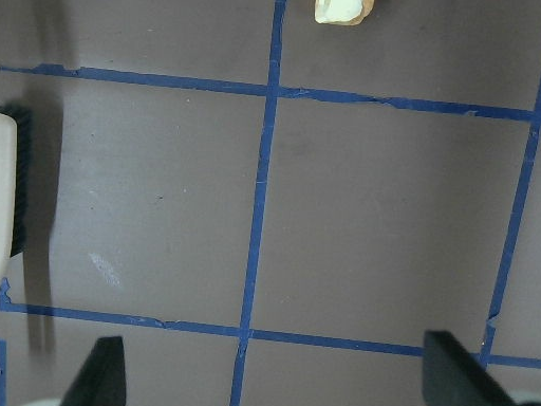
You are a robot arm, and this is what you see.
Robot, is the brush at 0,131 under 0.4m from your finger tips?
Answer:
yes
